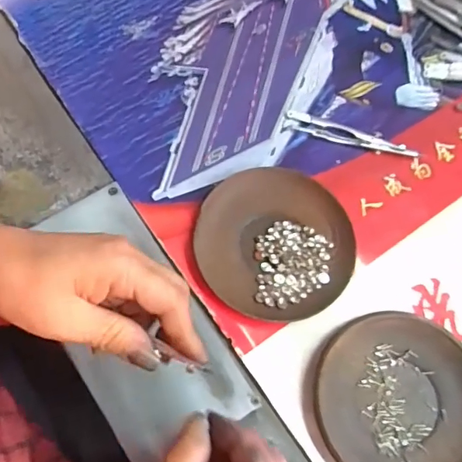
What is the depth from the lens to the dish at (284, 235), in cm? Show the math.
Edge pixels: (192, 246), (356, 246)
True span across the view ≈ 12.3 cm
Span in the image = 356 − 192 = 164 px
Focal length ≈ 460 px
Distance from the camera = focal length × true span ÷ span in the image = 460 × 12.3 ÷ 164 = 34.5 cm
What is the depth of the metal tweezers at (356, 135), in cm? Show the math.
Edge pixels: (284, 118), (419, 156)
True span across the view ≈ 11.5 cm
Span in the image = √((419 − 284)² + (156 − 118)²) = 140 px
Distance from the camera = focal length × true span ÷ span in the image = 460 × 11.5 ÷ 140 = 37.8 cm
